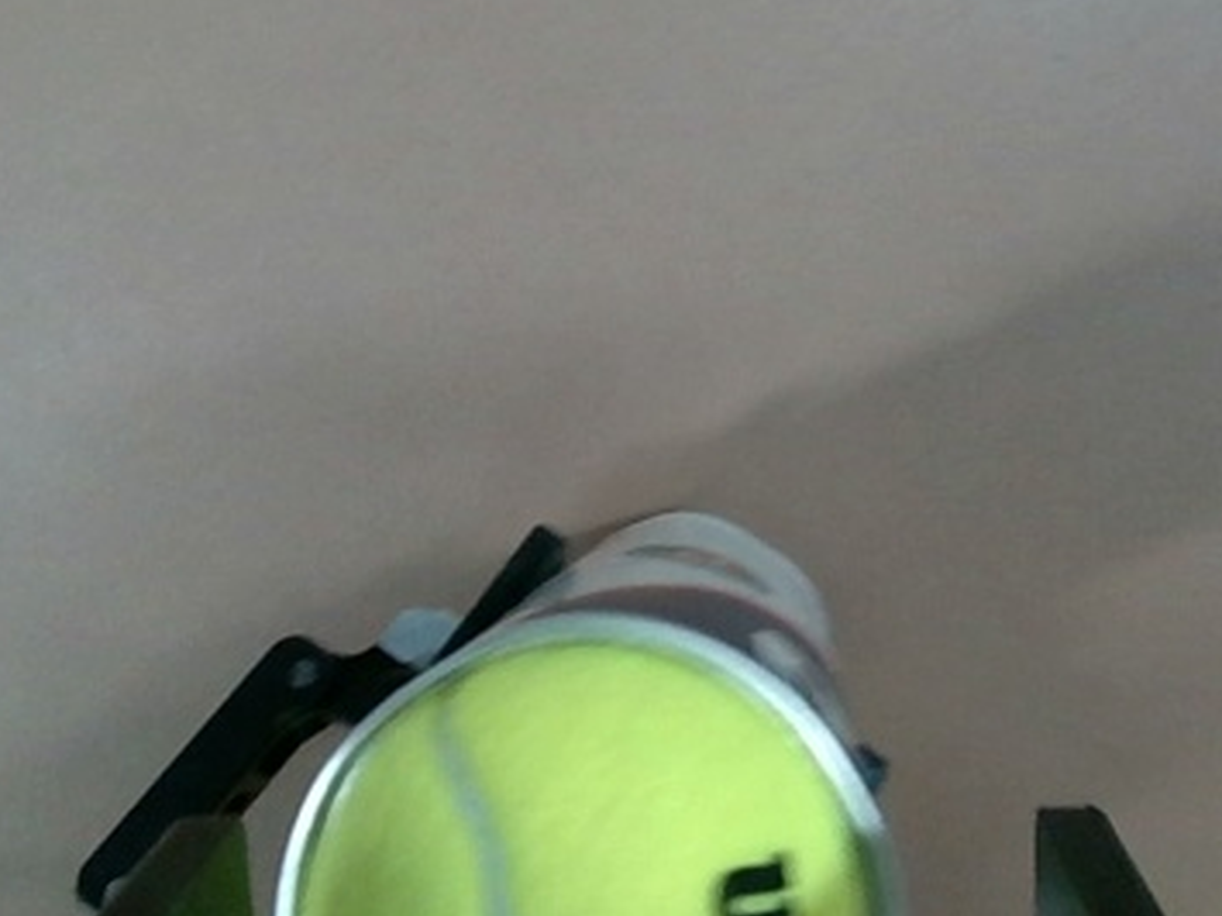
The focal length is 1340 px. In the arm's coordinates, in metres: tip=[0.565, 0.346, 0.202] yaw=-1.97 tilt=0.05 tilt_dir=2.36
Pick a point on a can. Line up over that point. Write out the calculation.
Can: at (738, 635)
Going straight down, the gripper lands at: (647, 831)
Gap right in the image ≈ 0.011 m
Gap up in the image ≈ 0.017 m
Image right, in the arm's axes = (cos(yaw), sin(yaw)) = (cos(-1.97), sin(-1.97)) = (-0.389, -0.921)
Image up, in the arm's axes = (-sin(yaw), cos(yaw)) = (0.921, -0.389)
Move = gap right × image right + gap up × image up = 0.011 × (-0.389, -0.921) + 0.017 × (0.921, -0.389) = (0.011, -0.017) m
Target = tip + move = (0.565, 0.346) + (0.011, -0.017) = (0.576, 0.329) m
Distance to move = √(0.011² + (-0.017)²) = 0.02025 m
Lined up to begin with (within 0.02 m)? 0.02025 ≥ 0.02, so no
